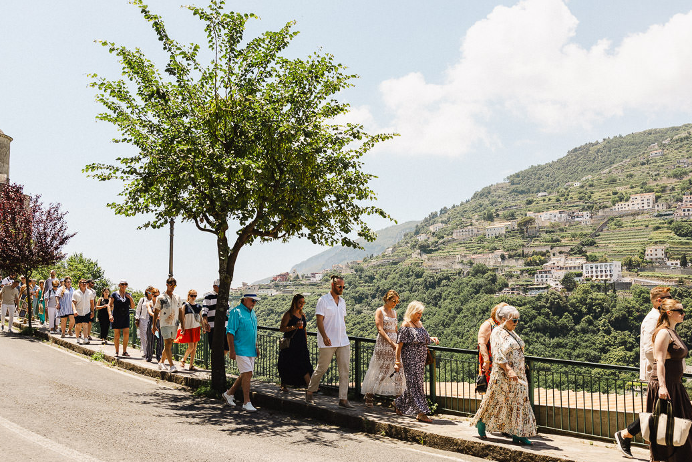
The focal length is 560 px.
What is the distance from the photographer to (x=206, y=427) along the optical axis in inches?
292

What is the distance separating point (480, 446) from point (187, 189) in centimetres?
647

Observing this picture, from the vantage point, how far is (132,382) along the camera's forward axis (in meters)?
10.8

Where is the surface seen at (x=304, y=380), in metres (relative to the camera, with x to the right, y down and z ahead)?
(-0.71, 2.56, 9.75)

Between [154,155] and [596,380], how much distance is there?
8069 mm

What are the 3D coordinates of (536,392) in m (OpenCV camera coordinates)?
(2.57, 2.17, 7.54)

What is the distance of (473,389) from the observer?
10.1 metres

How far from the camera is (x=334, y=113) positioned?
10899 mm

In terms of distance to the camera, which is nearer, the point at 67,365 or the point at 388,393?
the point at 388,393

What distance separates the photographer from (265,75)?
10747 millimetres

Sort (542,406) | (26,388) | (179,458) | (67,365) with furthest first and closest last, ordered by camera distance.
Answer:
(67,365) > (26,388) > (542,406) > (179,458)

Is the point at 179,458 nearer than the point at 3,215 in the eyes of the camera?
Yes

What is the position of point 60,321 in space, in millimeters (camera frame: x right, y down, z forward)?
(-8934, 2820, 17887)

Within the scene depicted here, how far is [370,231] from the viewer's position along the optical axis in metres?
11.4

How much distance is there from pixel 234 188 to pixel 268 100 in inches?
72.8

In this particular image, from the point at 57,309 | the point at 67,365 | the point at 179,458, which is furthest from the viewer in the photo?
the point at 57,309

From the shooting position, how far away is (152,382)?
1102cm

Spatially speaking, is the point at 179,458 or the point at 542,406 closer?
the point at 179,458

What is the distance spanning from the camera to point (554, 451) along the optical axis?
246 inches

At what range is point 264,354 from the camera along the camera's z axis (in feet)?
38.0

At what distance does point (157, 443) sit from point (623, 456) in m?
5.17

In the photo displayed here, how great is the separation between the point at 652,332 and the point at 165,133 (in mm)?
8388

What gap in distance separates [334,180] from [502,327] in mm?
4923
